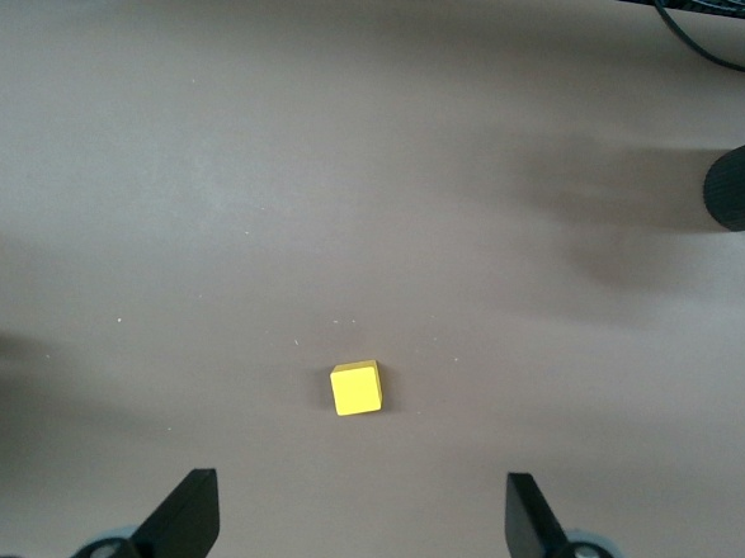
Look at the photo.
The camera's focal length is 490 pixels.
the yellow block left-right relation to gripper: left
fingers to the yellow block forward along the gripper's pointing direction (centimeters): 37.7
